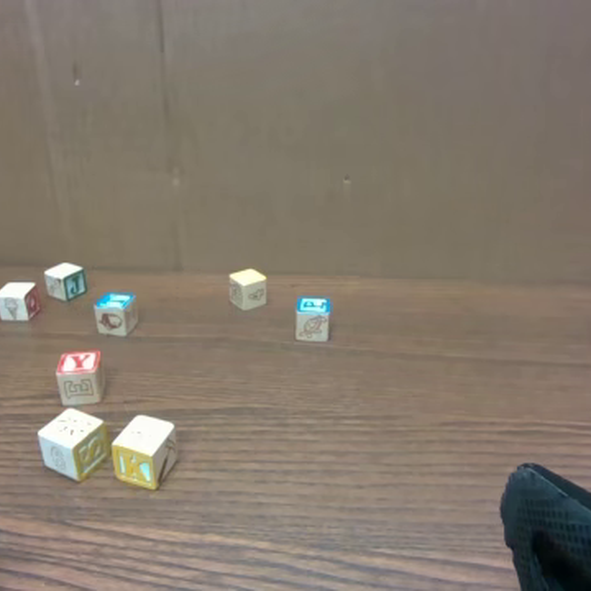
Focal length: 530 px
Question: For a narrow frame that holds only half the photo, left or right, which half should go in so the cream cube at (74, 435) is included?
Answer: left

Question: If a crop mistakenly cut the cream cube at (74, 435) out of the photo, which half was kept, left or right?
Answer: right

